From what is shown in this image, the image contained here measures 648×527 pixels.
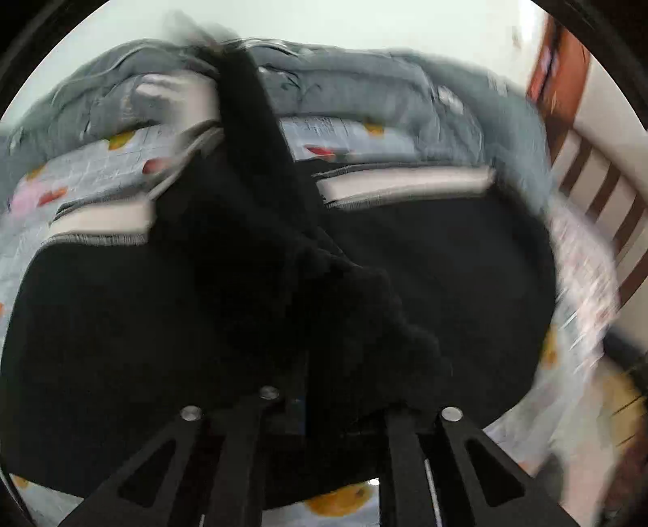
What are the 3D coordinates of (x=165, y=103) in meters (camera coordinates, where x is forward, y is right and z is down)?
(0.267, -0.250, -0.287)

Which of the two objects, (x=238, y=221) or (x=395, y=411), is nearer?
(x=395, y=411)

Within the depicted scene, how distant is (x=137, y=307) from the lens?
13.2 centimetres

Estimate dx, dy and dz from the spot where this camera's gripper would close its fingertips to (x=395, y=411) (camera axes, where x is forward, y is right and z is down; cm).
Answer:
(-6.1, 2.4, 0.6)

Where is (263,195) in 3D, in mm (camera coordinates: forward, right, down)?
(146, -36, -54)

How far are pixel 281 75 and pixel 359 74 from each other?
14.0cm

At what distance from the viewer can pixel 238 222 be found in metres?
0.140

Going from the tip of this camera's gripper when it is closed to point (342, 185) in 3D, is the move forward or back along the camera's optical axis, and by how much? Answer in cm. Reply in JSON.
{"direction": "forward", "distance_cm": 8.6}

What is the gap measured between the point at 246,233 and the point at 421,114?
48.2cm

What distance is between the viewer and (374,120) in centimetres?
41.6

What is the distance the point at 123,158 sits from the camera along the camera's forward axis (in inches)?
10.09

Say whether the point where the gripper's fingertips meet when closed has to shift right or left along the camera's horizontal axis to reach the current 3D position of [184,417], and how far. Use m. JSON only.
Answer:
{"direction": "left", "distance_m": 0.043}

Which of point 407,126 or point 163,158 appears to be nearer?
point 163,158

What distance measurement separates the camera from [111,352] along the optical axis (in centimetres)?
11.4

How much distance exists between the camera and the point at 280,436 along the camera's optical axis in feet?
0.208

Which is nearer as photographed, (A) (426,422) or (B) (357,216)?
(A) (426,422)

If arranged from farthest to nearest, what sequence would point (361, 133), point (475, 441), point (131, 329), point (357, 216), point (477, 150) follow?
point (477, 150)
point (361, 133)
point (357, 216)
point (131, 329)
point (475, 441)

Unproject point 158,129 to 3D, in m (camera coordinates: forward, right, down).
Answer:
(0.292, -0.270, -0.252)

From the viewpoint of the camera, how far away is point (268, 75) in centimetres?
29.5

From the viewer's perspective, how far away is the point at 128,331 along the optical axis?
12.4 centimetres

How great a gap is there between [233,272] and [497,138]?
607 mm

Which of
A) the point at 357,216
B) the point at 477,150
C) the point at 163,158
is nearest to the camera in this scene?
the point at 357,216

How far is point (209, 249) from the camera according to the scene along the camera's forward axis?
143 mm

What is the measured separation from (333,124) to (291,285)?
1.258 ft

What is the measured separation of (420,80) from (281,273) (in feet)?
1.639

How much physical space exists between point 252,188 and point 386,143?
33.8 cm

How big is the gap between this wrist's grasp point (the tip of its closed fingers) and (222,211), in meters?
0.098
